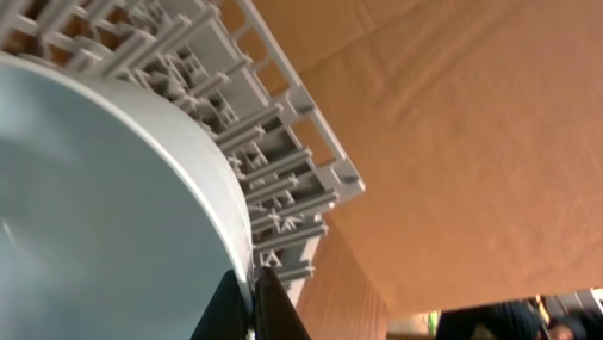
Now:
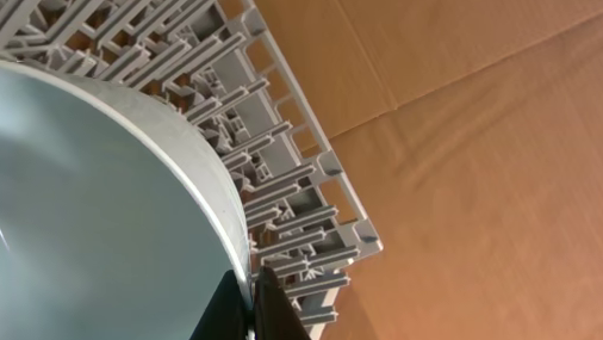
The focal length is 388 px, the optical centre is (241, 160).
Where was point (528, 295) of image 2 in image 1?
[519, 222]
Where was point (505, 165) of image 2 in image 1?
[496, 85]
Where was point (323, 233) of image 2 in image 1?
[294, 180]
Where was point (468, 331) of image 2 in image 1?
[457, 263]
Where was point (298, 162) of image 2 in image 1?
[266, 103]
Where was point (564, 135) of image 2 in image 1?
[563, 44]
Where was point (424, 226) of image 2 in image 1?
[409, 160]
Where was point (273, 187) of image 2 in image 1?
[238, 132]
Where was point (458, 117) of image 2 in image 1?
[443, 34]
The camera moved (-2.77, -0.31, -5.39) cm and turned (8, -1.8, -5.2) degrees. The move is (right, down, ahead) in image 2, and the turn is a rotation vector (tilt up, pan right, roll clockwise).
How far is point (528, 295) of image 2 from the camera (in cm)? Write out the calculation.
Same point in image 1: (519, 222)
Lens distortion: small
Without the rotation = (519, 222) rotated by (-8, 1.8, 5.2) degrees = (539, 309)
Parallax in y = 309 − 295 = 14 px
Pixels from centre = 309 − 160 = 149 px
Depth = (focal length × move down − pixels from centre × move ahead) / parallax = (388 × (-0.31) − 149 × (-5.39)) / 14 = (-120.28 − (-803.11)) / 14 = 682.83 / 14 = 48.8 cm
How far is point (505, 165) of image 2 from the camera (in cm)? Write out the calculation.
Same point in image 1: (496, 85)
Lens distortion: small
Without the rotation = (496, 85) rotated by (-8, 1.8, 5.2) degrees = (514, 163)
Parallax in x = 514 − 505 = 9 px, too small to triangulate
Estimated depth ≈ 45.9 cm
